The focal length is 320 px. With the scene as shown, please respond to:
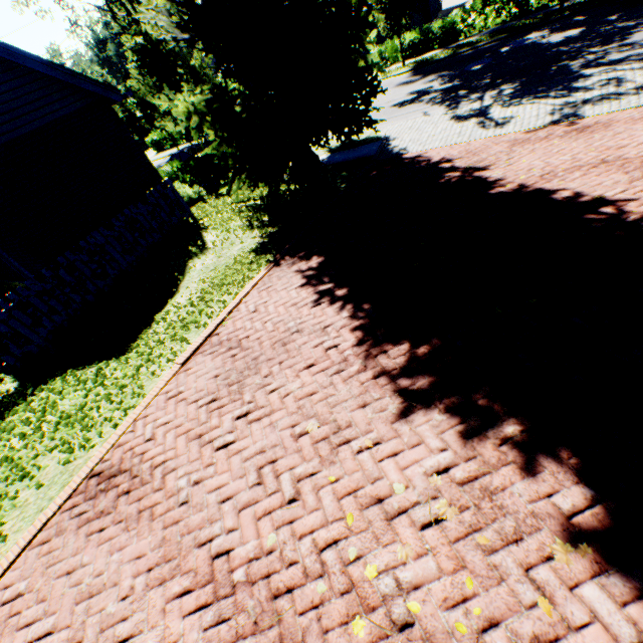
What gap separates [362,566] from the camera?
2.62 m

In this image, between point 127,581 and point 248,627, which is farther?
point 127,581

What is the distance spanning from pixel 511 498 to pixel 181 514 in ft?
10.7

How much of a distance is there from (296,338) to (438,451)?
272 centimetres

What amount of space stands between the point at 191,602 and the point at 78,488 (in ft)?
8.40

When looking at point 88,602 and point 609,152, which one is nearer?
point 88,602

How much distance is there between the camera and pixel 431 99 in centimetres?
1412

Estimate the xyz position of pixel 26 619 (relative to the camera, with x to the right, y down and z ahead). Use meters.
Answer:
(-3.00, 3.03, 3.27)

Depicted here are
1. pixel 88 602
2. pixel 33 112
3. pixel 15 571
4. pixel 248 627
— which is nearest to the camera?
pixel 248 627

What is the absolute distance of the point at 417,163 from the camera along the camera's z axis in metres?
9.90

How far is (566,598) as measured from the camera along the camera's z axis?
2109 mm

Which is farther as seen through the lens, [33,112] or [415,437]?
[33,112]

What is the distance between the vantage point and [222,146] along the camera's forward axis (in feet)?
32.3

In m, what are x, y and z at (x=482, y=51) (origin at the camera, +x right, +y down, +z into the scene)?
(8.34, -13.95, 16.62)

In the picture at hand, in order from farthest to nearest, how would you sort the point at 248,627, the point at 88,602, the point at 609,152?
the point at 609,152 > the point at 88,602 > the point at 248,627

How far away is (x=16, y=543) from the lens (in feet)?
13.2

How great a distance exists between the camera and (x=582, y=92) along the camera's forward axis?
927 centimetres

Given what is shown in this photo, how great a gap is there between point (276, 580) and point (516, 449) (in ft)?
7.81

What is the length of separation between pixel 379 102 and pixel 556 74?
8496 millimetres

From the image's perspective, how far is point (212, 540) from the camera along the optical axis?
3.19 m

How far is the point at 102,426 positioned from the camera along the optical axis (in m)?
5.13

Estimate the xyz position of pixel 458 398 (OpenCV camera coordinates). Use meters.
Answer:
(1.46, 0.82, 3.42)

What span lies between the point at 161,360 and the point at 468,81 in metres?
16.6
